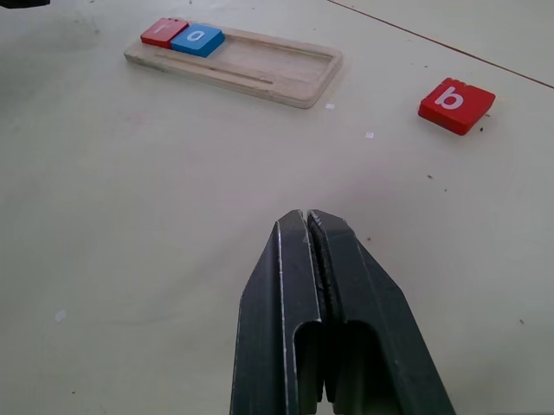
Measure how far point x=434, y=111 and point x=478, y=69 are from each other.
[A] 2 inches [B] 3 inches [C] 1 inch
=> A
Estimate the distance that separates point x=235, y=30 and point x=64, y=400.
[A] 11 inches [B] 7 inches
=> A
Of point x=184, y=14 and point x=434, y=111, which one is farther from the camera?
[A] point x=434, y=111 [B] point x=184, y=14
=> B
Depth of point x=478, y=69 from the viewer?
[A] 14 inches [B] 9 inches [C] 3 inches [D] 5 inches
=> B
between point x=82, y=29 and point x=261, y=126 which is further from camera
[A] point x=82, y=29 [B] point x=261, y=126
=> A
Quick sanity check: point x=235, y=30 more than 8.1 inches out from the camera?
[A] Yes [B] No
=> A
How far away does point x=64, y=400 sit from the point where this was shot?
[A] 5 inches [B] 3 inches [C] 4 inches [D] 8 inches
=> A
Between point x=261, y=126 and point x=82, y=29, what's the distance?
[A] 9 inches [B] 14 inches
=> A
